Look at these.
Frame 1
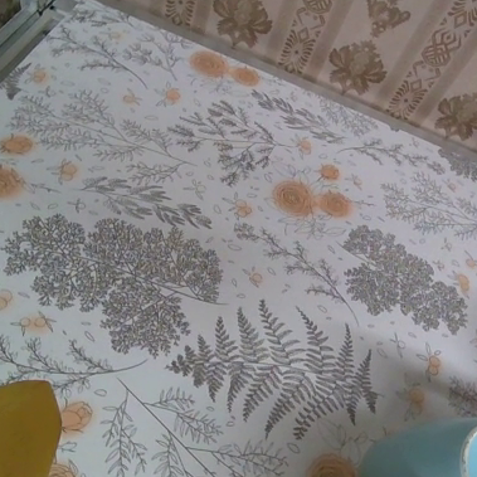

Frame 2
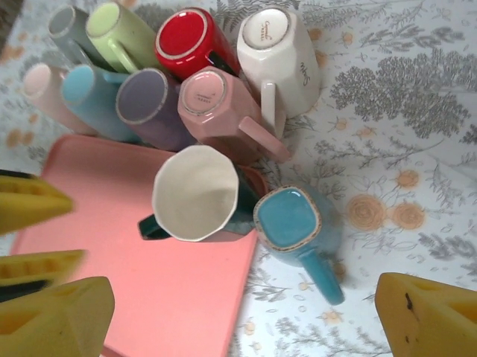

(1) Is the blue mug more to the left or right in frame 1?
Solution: right
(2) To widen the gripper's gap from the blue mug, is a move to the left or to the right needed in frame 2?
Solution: right
